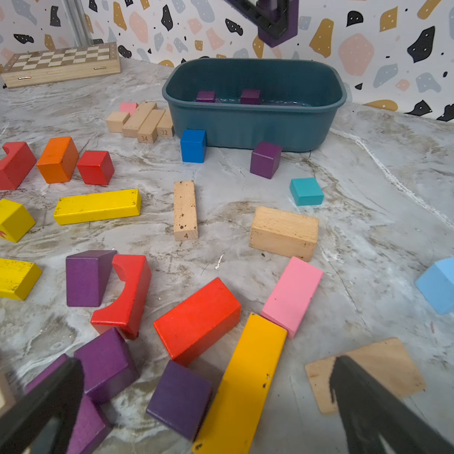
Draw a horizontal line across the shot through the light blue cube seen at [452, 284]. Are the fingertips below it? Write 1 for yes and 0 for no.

1

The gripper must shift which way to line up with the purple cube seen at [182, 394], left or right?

left

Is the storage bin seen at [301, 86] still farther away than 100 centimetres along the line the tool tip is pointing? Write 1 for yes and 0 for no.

0

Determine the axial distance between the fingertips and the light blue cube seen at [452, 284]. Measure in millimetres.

91 millimetres

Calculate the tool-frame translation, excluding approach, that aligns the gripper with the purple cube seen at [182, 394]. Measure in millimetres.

left: 17 millimetres / down: 67 millimetres

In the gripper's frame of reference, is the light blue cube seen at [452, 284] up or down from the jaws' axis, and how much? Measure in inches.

down: 1.4 inches

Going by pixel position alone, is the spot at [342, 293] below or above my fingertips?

above

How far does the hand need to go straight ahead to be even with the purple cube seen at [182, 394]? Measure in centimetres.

3.3 centimetres

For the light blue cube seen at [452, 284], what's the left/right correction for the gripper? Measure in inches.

right: 7.2 inches

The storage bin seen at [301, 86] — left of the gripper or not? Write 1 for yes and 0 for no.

0

